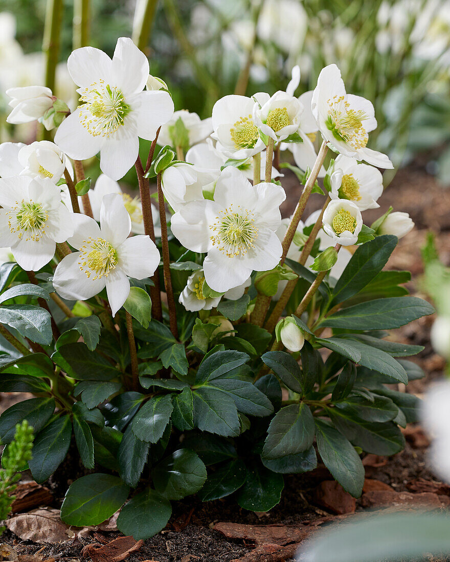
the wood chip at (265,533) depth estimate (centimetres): 44.9
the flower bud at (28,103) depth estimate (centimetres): 43.8
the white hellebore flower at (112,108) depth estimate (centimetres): 41.6
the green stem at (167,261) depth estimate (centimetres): 44.7
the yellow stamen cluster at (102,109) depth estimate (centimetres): 41.6
